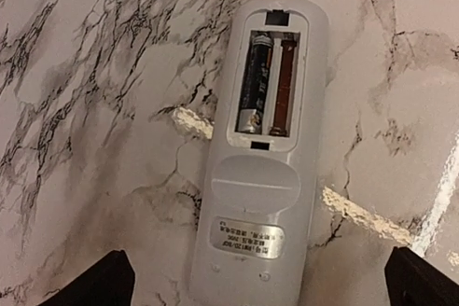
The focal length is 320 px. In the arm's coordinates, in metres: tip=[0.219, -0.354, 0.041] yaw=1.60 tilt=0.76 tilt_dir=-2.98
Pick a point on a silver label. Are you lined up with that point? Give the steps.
Silver label: pixel (241, 237)
Going straight down, the gripper lands at: (263, 265)
Offset right in the picture ≈ -0.009 m
Offset up in the picture ≈ 0.011 m
Picture right, in the arm's axes = (cos(yaw), sin(yaw)) = (cos(1.60), sin(1.60)) = (-0.029, 1.000)
Picture up, in the arm's axes = (-sin(yaw), cos(yaw)) = (-1.000, -0.029)
Move = offset right × picture right + offset up × picture up = -0.009 × (-0.029, 1.000) + 0.011 × (-1.000, -0.029) = (-0.011, -0.009) m
Goal = tip + move = (0.219, -0.354) + (-0.011, -0.009) = (0.208, -0.363) m
Length of the move = √((-0.011)² + (-0.009)²) = 0.014 m
Lined up (within 0.02 m)? 0.014 < 0.02, so yes
